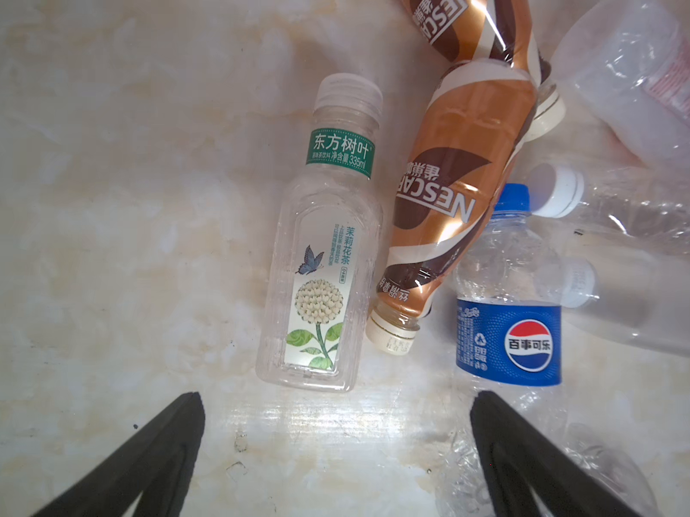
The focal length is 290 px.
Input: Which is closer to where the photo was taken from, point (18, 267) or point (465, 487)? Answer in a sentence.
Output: Point (18, 267) is closest.
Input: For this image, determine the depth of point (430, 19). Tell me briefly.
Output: Approximately 17.1 centimeters.
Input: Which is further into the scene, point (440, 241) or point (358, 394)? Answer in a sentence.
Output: Point (358, 394) lies farther out.
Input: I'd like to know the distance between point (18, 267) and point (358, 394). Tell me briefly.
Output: roughly 24.5 centimeters
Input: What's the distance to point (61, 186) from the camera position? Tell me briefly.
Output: Depth: 18.3 centimeters.
